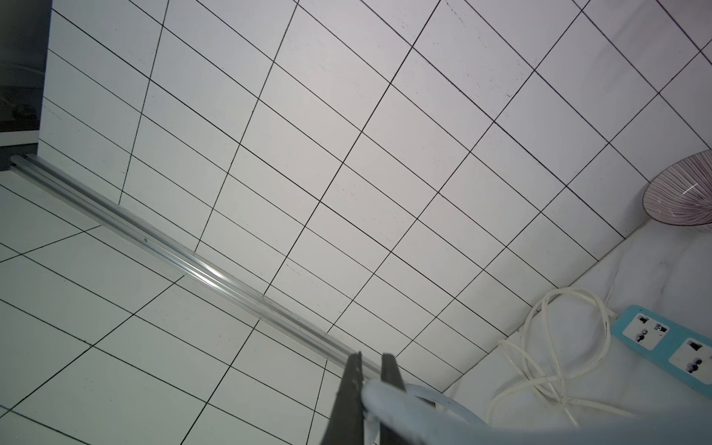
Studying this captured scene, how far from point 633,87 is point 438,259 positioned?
355 mm

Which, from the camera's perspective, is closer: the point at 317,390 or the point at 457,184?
the point at 457,184

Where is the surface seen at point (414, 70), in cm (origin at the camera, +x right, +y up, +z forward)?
(6.6, 20.5, 35.7)

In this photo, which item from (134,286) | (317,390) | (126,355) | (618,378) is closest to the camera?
(618,378)

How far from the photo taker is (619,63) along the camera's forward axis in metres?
0.33

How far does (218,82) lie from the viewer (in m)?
0.38

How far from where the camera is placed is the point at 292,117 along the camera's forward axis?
393mm

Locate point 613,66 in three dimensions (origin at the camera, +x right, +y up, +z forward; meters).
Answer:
(0.328, 0.199, 0.335)

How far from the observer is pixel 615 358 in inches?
12.99

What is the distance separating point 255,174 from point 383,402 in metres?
0.43

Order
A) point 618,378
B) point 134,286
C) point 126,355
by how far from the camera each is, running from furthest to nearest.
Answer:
point 134,286, point 126,355, point 618,378

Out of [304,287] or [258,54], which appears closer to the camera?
[258,54]

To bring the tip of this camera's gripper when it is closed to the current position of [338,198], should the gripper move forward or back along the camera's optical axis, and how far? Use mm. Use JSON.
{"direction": "forward", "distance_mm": 342}

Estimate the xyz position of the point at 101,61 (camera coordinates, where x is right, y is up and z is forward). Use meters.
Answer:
(-0.398, 0.226, 0.372)

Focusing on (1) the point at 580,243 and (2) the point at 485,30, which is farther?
(1) the point at 580,243

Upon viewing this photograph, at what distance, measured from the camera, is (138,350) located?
13.91 inches

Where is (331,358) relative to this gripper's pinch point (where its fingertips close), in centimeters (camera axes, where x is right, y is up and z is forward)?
(-7.9, -22.1, 44.1)

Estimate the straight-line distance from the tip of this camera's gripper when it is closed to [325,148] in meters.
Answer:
0.36

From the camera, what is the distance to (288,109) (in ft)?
1.27

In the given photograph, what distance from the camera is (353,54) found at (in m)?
0.35

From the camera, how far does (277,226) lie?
0.47m

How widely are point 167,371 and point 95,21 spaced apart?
47.6 centimetres

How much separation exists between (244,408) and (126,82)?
502mm

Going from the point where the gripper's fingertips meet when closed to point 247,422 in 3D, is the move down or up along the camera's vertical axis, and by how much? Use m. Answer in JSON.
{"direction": "down", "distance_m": 0.228}

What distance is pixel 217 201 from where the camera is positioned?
17.86 inches

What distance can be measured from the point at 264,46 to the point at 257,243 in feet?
1.01

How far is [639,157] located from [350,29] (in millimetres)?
458
